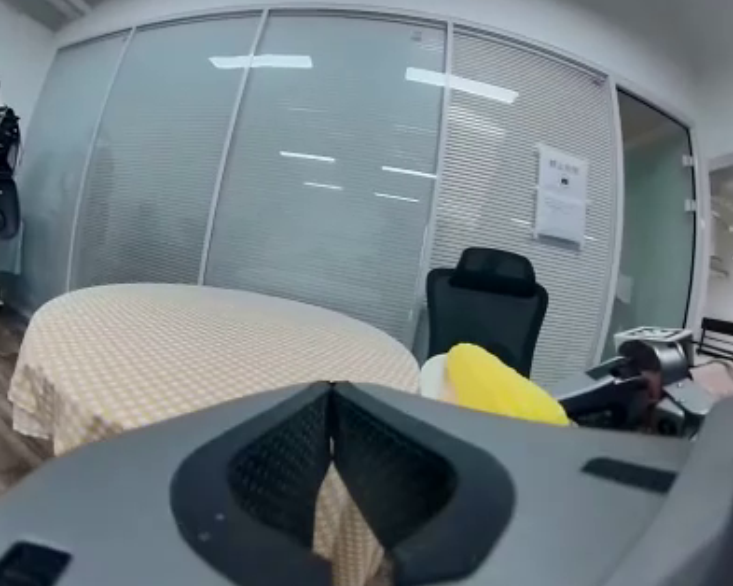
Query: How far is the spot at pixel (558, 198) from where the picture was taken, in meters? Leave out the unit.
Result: 1.303
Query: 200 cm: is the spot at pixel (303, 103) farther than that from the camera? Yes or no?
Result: no
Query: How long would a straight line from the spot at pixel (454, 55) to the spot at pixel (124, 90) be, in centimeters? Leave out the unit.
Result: 209.0
